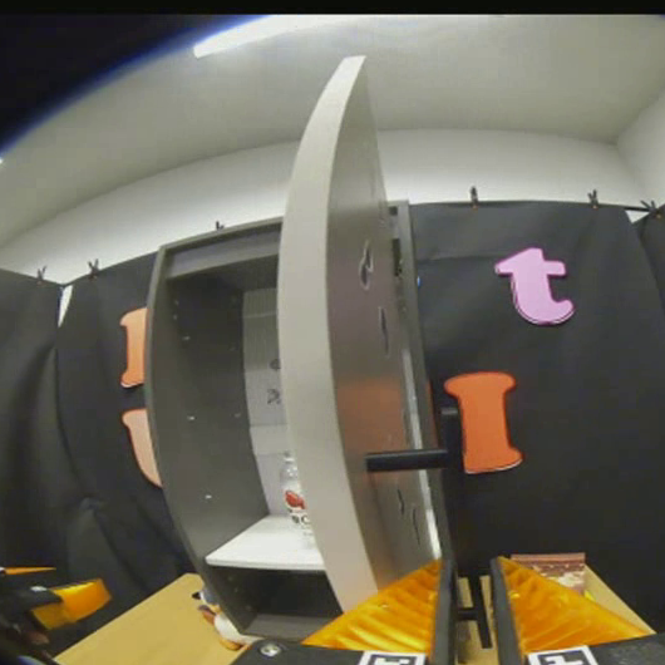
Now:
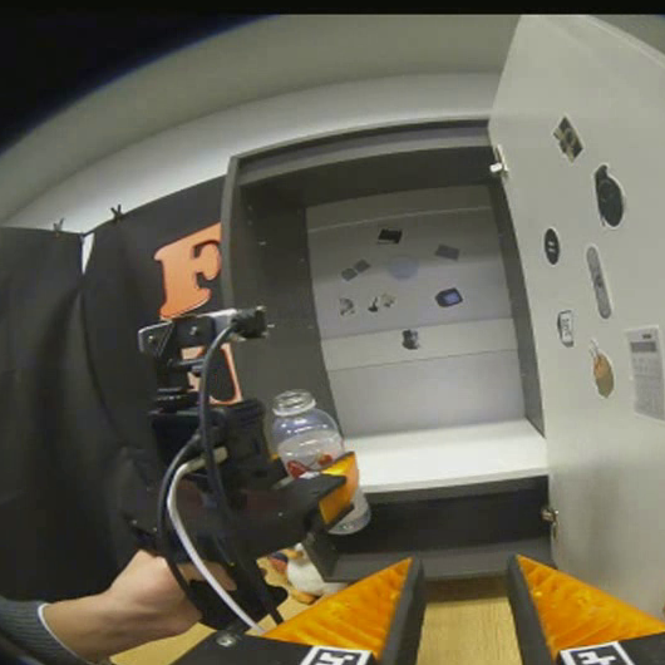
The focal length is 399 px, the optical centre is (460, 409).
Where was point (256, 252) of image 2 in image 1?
[179, 346]
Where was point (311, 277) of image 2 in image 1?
[243, 364]
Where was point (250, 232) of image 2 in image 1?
[173, 327]
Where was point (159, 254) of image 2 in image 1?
[125, 319]
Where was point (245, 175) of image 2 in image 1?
[171, 267]
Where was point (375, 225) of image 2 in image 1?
hidden
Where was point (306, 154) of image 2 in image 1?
[222, 254]
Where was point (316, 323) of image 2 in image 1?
[246, 409]
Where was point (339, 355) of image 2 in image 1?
[266, 439]
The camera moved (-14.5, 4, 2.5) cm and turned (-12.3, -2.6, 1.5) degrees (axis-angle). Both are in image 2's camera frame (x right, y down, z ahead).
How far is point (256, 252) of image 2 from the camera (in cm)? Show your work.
Same point in image 1: (179, 346)
Lens distortion: too large to triangulate
Estimated depth ≈ 50.4 cm
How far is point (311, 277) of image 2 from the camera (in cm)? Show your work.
Same point in image 1: (243, 364)
Lens distortion: too large to triangulate
Estimated depth ≈ 77.1 cm
